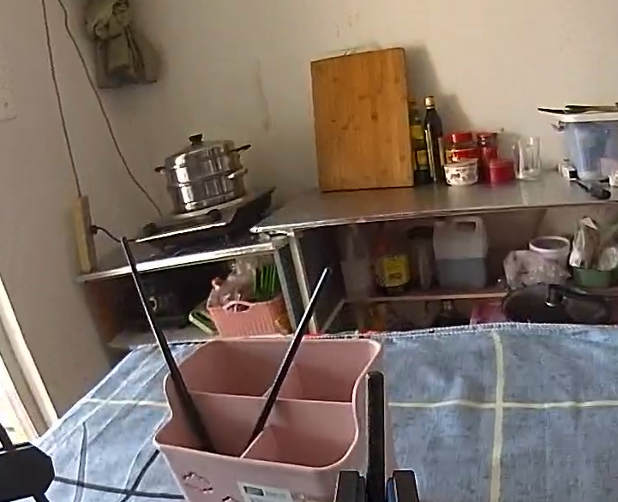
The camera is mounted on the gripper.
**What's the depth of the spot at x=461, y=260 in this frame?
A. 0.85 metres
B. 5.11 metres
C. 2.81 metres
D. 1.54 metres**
D.

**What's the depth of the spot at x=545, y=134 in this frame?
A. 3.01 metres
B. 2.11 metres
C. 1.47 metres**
C.

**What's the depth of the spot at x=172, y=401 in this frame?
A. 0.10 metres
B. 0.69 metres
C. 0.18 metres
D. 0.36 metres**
D.

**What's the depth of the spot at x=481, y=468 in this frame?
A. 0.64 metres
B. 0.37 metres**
B.

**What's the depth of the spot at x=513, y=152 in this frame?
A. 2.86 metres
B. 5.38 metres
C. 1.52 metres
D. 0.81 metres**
C.

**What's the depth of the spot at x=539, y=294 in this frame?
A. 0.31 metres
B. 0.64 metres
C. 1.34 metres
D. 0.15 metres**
C.

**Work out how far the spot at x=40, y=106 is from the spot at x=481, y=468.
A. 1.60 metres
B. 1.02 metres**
A.

